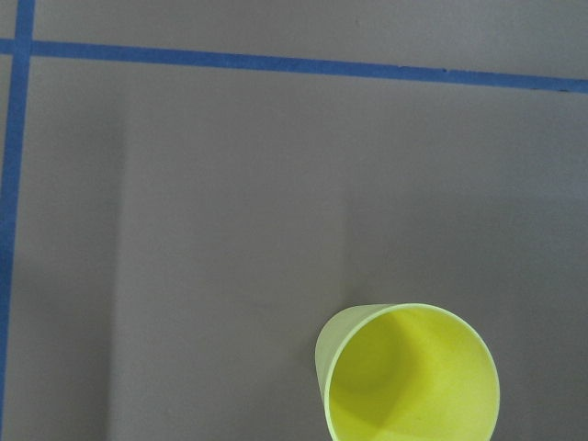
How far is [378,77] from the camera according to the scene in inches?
10.99

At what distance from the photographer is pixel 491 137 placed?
28.5 centimetres

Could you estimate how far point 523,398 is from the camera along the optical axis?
0.271m

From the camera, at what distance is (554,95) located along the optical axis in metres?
0.294

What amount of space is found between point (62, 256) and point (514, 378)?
0.286 m

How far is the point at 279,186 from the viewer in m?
0.265

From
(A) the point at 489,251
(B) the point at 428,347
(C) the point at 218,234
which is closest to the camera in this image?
(B) the point at 428,347

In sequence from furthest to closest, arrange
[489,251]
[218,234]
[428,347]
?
[489,251] > [218,234] > [428,347]

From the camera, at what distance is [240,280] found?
0.257 metres

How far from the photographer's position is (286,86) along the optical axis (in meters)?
0.271

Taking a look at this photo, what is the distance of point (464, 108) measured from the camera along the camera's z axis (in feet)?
0.934

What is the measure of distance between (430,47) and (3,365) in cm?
32.4

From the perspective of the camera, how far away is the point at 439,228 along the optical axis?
27.5 centimetres

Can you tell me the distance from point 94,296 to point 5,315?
4.9cm

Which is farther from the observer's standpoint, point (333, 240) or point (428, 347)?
point (333, 240)

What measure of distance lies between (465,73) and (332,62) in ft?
0.300

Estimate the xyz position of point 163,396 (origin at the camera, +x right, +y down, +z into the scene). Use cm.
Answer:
(-7.5, 10.0, 24.5)

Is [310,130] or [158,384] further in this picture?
[310,130]

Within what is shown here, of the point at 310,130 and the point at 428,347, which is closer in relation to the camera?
the point at 428,347

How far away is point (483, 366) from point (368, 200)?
115 mm

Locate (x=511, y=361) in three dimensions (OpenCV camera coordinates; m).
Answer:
(0.139, 0.089, 0.273)

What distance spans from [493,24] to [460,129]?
8.0 centimetres

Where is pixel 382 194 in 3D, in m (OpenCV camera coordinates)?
(0.056, -0.018, 0.272)
